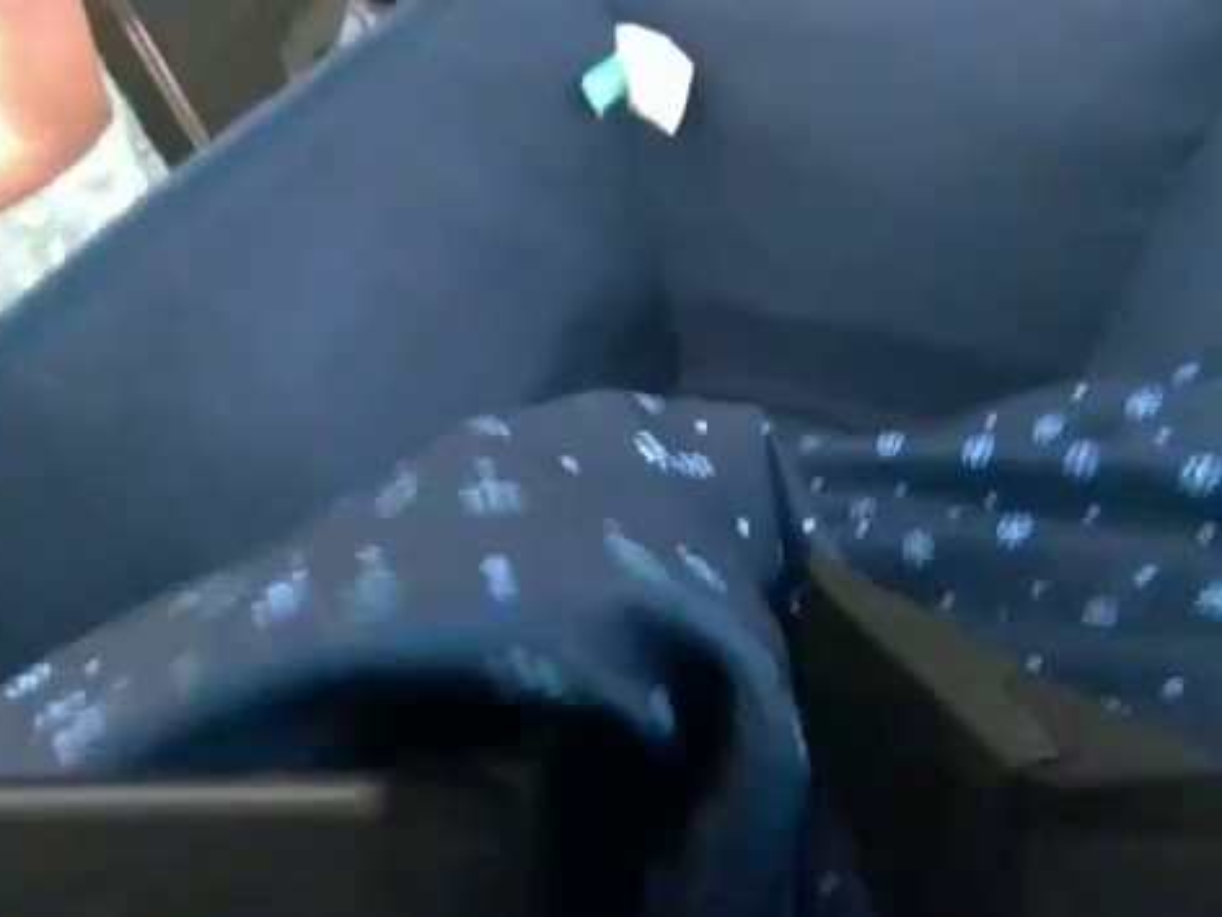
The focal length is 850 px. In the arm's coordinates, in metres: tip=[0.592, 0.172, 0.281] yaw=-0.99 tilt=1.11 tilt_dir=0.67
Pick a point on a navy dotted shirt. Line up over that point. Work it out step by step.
Navy dotted shirt: at (671, 610)
Spot straight below the gripper: (724, 608)
Gap right in the picture ≈ -0.003 m
Gap up in the picture ≈ -0.017 m
Picture right, in the arm's axes = (cos(yaw), sin(yaw)) = (cos(-0.99), sin(-0.99)) = (0.549, -0.836)
Picture up, in the arm's axes = (-sin(yaw), cos(yaw)) = (0.836, 0.549)
Move = gap right × picture right + gap up × picture up = -0.003 × (0.549, -0.836) + (-0.017) × (0.836, 0.549) = (-0.016, -0.007) m
New position = tip + move = (0.592, 0.172) + (-0.016, -0.007) = (0.576, 0.165) m
Length of the move = √((-0.016)² + (-0.007)²) = 0.017 m
Already lined up (within 0.02 m)? 0.017 < 0.02, so yes
